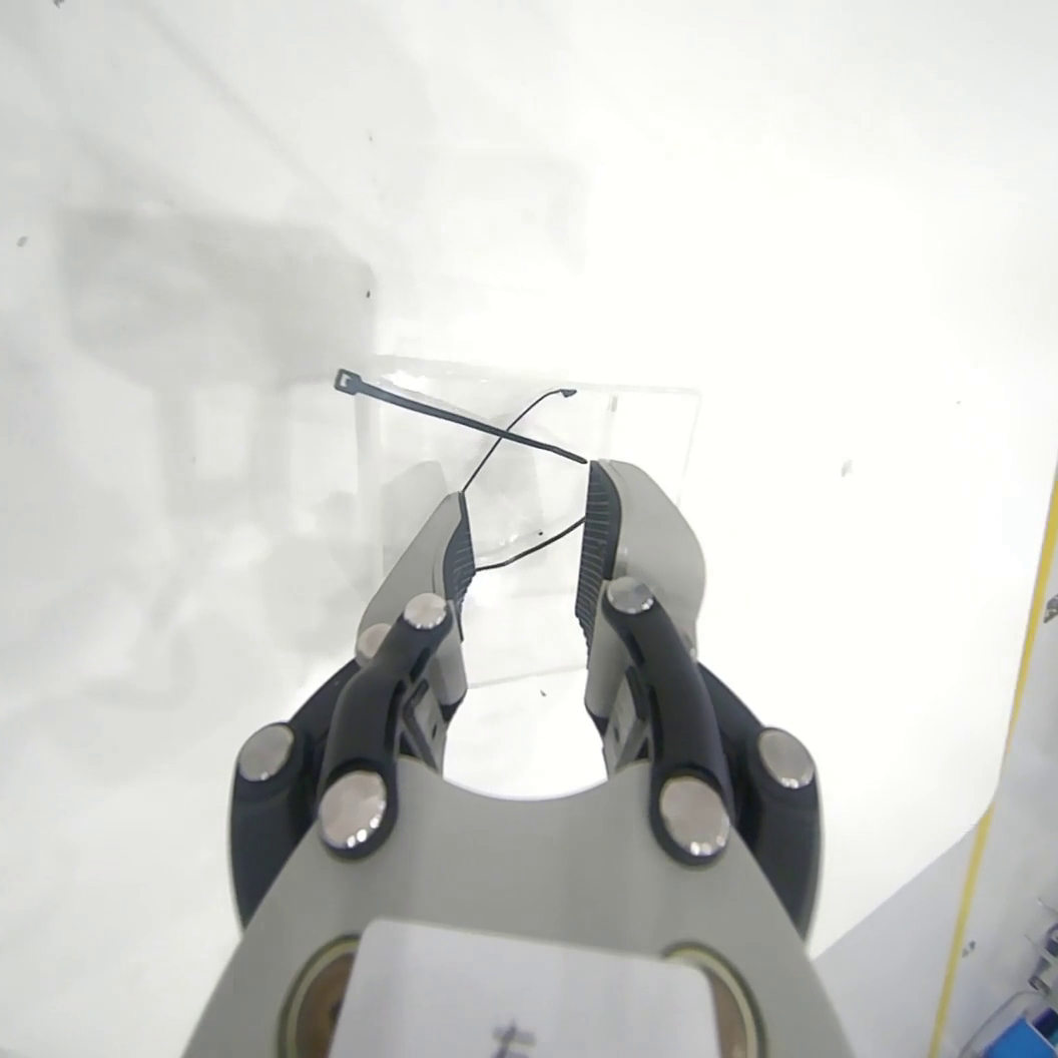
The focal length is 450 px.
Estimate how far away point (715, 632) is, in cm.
22.8
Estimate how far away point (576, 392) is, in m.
0.16
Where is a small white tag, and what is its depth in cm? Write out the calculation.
Location: (429, 990)
Opposite edges: (348, 988), (709, 988)
Apparent size = 709 - 348 = 361 px
Real size: about 3.5 cm
Distance from the camera = focal length * real size / apparent size = 450 * 3.5 / 361 = 4.4 cm
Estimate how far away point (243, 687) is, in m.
0.15
